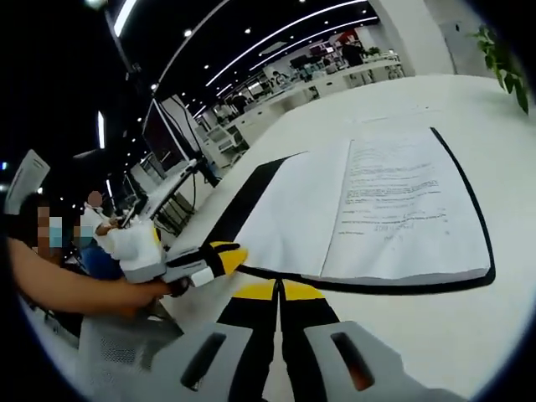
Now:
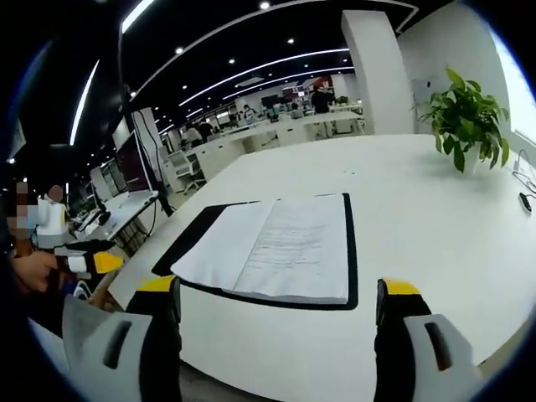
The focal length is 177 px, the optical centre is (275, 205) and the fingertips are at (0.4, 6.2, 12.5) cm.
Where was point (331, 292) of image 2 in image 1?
[476, 261]
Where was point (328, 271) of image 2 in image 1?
[460, 227]
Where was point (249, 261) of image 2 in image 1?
[339, 225]
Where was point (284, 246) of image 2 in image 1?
[386, 196]
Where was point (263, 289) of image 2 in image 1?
[373, 268]
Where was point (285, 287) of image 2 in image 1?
[407, 261]
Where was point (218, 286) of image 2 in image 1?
[293, 271]
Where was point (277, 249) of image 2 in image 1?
[378, 202]
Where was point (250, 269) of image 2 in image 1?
[346, 237]
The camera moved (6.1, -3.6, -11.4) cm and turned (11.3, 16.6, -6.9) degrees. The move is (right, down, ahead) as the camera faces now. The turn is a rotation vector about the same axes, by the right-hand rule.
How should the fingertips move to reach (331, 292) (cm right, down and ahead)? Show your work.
Match in image 1: (476, 261)
Lens distortion: too large to triangulate
Depth by eye: about 21.8 cm
Right of the camera: about 7.9 cm
Down from the camera: about 12.2 cm
Offset = (right, down, depth) - fingertips = (7.9, 12.2, 21.8) - (0.4, 6.2, 12.5) = (7.5, 6.0, 9.3) cm
Between the fingers? no
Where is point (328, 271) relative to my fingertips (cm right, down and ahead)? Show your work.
Match in image 1: (460, 227)
Lens distortion: too large to triangulate
Depth by eye: about 25.1 cm
Right of the camera: about 8.3 cm
Down from the camera: about 10.2 cm
Offset = (right, down, depth) - fingertips = (8.3, 10.2, 25.1) - (0.4, 6.2, 12.5) = (7.9, 4.0, 12.6) cm
Between the fingers? no
